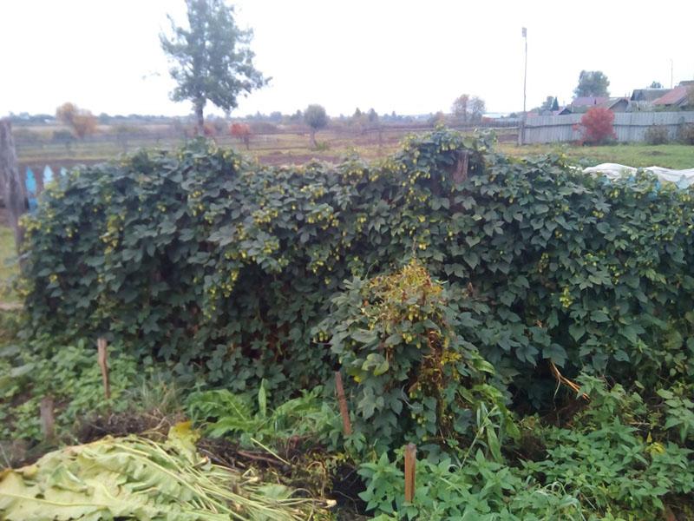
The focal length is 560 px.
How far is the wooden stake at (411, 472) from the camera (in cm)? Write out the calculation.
Endpoints: (410, 443), (410, 502)
True size ≈ 25.9 cm
Size in the image = 502 − 443 = 59 px
Depth = focal length × true size / size in the image = 560 × 25.9 / 59 = 245.8 cm
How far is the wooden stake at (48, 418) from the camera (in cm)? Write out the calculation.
Endpoints: (46, 396), (49, 439)
True size ≈ 26.0 cm
Size in the image = √((49 − 46)² + (439 − 396)²) = 43 px
Depth = focal length × true size / size in the image = 560 × 26.0 / 43 = 338.6 cm
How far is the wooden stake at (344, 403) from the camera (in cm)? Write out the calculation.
Endpoints: (336, 371), (349, 435)
True size ≈ 36.3 cm
Size in the image = √((349 − 336)² + (435 − 371)²) = 65 px
Depth = focal length × true size / size in the image = 560 × 36.3 / 65 = 312.7 cm
